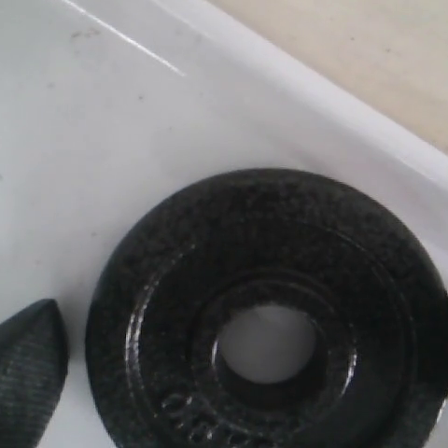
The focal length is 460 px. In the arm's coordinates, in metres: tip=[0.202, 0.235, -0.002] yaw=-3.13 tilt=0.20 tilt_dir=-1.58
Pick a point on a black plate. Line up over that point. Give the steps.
Black plate: at (186, 281)
Going straight down, the gripper lands at: (254, 333)
Offset right in the image ≈ -0.017 m
Offset up in the image ≈ 0.017 m
Image right, in the arm's axes = (cos(yaw), sin(yaw)) = (cos(-3.13), sin(-3.13)) = (-1.000, -0.012)
Image up, in the arm's axes = (-sin(yaw), cos(yaw)) = (0.012, -1.000)
Move = offset right × image right + offset up × image up = -0.017 × (-1.000, -0.012) + 0.017 × (0.012, -1.000) = (0.017, -0.017) m
Target = tip + move = (0.202, 0.235) + (0.017, -0.017) = (0.219, 0.218) m
Length of the move = √(0.017² + (-0.017)²) = 0.024 m
Already lined up (within 0.02 m)? 0.024 ≥ 0.02, so no
